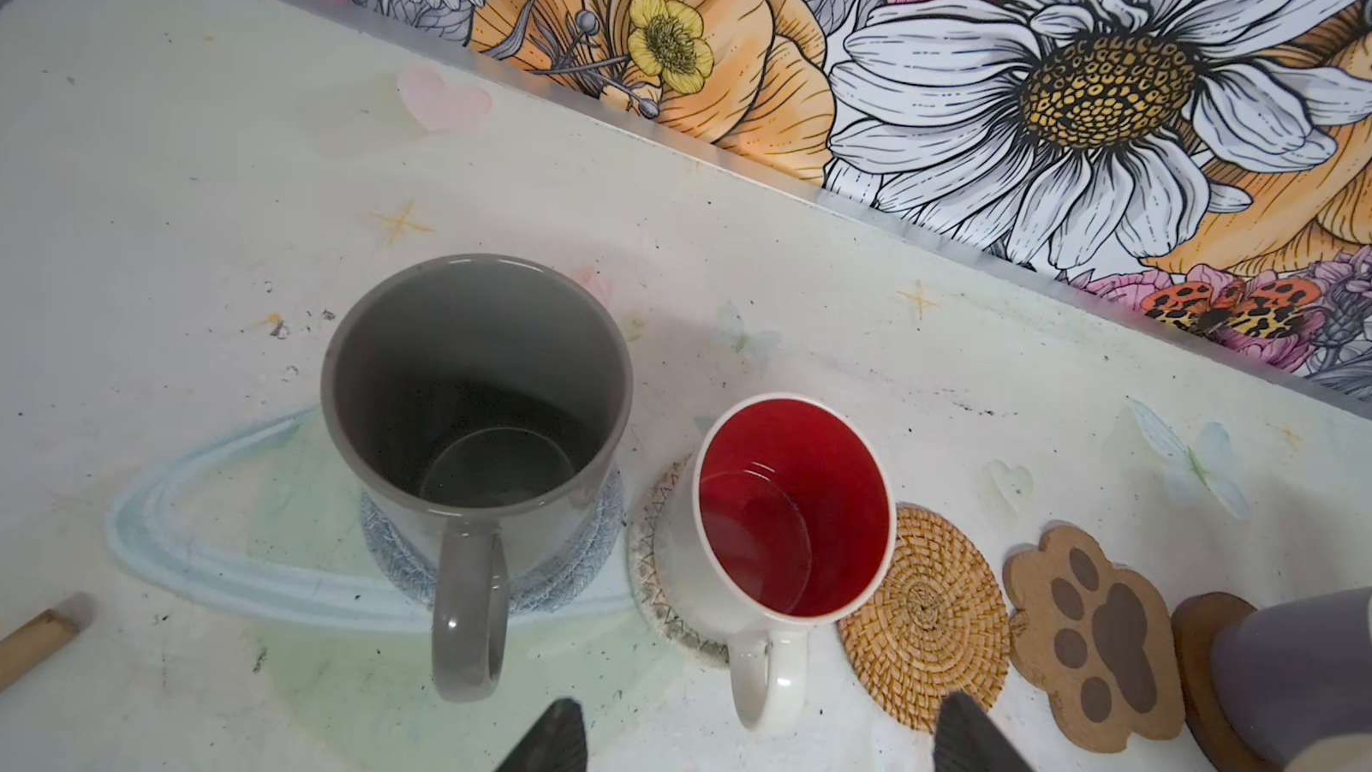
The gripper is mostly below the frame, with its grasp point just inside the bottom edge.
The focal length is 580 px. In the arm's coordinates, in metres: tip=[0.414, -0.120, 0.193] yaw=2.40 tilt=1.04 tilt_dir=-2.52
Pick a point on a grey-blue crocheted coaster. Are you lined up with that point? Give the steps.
Grey-blue crocheted coaster: at (554, 584)
Where the gripper would land if lowered vertically: (613, 759)
Gap right in the picture ≈ -0.034 m
Gap up in the picture ≈ 0.061 m
Picture right, in the arm's axes = (cos(yaw), sin(yaw)) = (cos(2.40), sin(2.40)) = (-0.737, 0.675)
Picture up, in the arm's axes = (-sin(yaw), cos(yaw)) = (-0.675, -0.737)
Move = gap right × picture right + gap up × picture up = -0.034 × (-0.737, 0.675) + 0.061 × (-0.675, -0.737) = (-0.016, -0.068) m
Goal = tip + move = (0.414, -0.120) + (-0.016, -0.068) = (0.398, -0.188) m
Length of the move = √((-0.016)² + (-0.068)²) = 0.070 m
Lined up (within 0.02 m)? 0.070 ≥ 0.02, so no
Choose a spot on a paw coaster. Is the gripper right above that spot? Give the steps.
Paw coaster: at (1090, 627)
Where the gripper would land if lowered vertically: (613, 759)
Gap right in the picture ≈ 0.268 m
Gap up in the picture ≈ 0.061 m
Picture right, in the arm's axes = (cos(yaw), sin(yaw)) = (cos(2.40), sin(2.40)) = (-0.737, 0.675)
Picture up, in the arm's axes = (-sin(yaw), cos(yaw)) = (-0.675, -0.737)
Move = gap right × picture right + gap up × picture up = 0.268 × (-0.737, 0.675) + 0.061 × (-0.675, -0.737) = (-0.239, 0.136) m
Goal = tip + move = (0.414, -0.120) + (-0.239, 0.136) = (0.175, 0.016) m
Length of the move = √((-0.239)² + 0.136²) = 0.275 m
Lined up (within 0.02 m)? 0.275 ≥ 0.02, so no
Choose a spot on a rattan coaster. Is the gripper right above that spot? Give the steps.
Rattan coaster: at (925, 642)
Where the gripper would land if lowered vertically: (613, 759)
Gap right in the picture ≈ 0.154 m
Gap up in the picture ≈ 0.049 m
Picture right, in the arm's axes = (cos(yaw), sin(yaw)) = (cos(2.40), sin(2.40)) = (-0.737, 0.675)
Picture up, in the arm's axes = (-sin(yaw), cos(yaw)) = (-0.675, -0.737)
Move = gap right × picture right + gap up × picture up = 0.154 × (-0.737, 0.675) + 0.049 × (-0.675, -0.737) = (-0.147, 0.068) m
Goal = tip + move = (0.414, -0.120) + (-0.147, 0.068) = (0.267, -0.052) m
Length of the move = √((-0.147)² + 0.068²) = 0.162 m
Lined up (within 0.02 m)? 0.162 ≥ 0.02, so no
